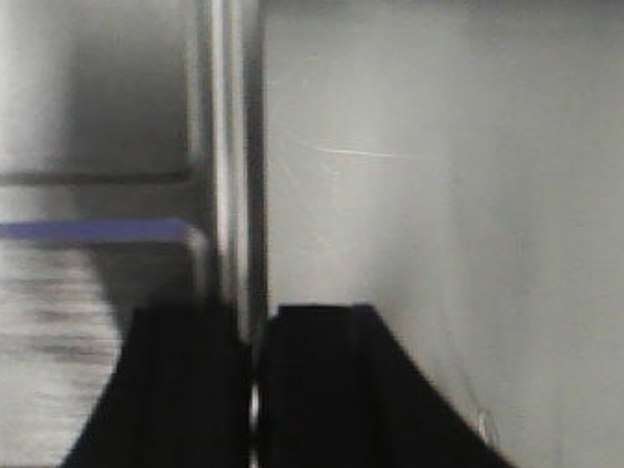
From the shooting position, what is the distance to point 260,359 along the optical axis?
108mm

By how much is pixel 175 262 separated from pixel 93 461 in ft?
0.151

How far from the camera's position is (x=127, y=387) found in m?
0.095

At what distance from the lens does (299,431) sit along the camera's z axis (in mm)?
92

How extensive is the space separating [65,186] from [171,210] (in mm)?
15

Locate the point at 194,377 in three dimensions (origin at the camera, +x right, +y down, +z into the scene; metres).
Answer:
(-0.012, 0.015, 0.097)

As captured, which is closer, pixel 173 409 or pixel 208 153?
pixel 173 409

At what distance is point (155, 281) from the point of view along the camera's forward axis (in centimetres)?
12.7

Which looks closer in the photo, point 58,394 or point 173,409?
point 173,409

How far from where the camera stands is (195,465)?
3.37 inches

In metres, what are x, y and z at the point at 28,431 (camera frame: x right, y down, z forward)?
(-0.041, 0.028, 0.135)

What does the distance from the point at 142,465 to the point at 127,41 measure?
57mm

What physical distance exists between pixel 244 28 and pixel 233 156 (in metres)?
0.017

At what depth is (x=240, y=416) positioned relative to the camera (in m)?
0.096

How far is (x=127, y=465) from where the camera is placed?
84 millimetres

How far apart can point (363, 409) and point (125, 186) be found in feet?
0.155

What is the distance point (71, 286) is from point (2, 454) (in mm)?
28

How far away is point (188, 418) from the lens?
91 millimetres

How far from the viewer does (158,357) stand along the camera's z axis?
100mm

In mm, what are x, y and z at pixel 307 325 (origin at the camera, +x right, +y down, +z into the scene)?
(-1, 11, 109)
